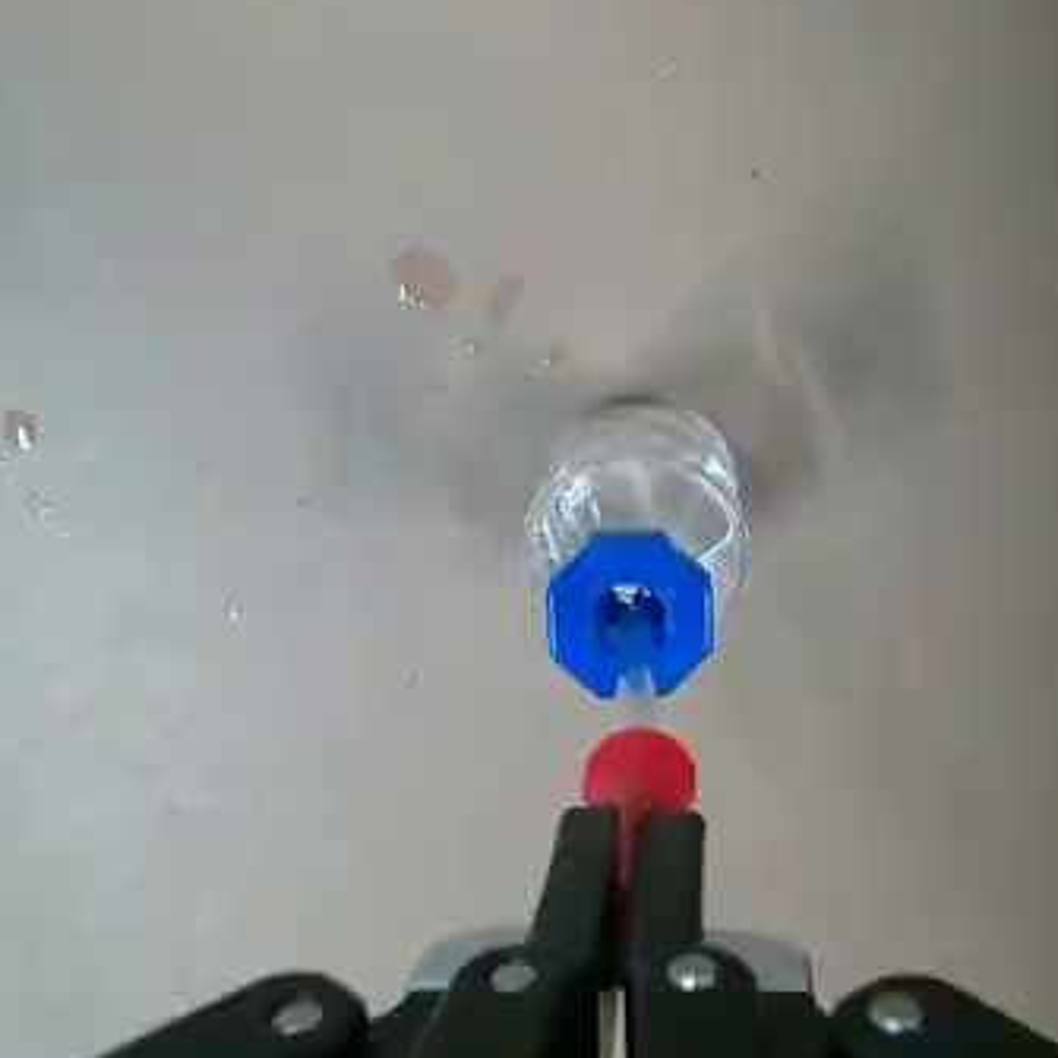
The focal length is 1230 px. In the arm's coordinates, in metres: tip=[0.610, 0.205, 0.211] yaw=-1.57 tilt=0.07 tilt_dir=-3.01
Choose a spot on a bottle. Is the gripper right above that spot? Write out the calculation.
Bottle: at (633, 516)
Going straight down, the gripper lands at: (661, 617)
Error right in the picture ≈ -0.007 m
Error up in the picture ≈ 0.017 m
Picture right, in the arm's axes = (cos(yaw), sin(yaw)) = (cos(-1.57), sin(-1.57)) = (0.001, -1.000)
Picture up, in the arm's axes = (-sin(yaw), cos(yaw)) = (1.000, 0.001)
Move = error right × picture right + error up × picture up = -0.007 × (0.001, -1.000) + 0.017 × (1.000, 0.001) = (0.017, 0.007) m
Goal = tip + move = (0.610, 0.205) + (0.017, 0.007) = (0.627, 0.212) m
Length of the move = √(0.017² + 0.007²) = 0.018 m
Lined up (within 0.02 m)? 0.018 < 0.02, so yes
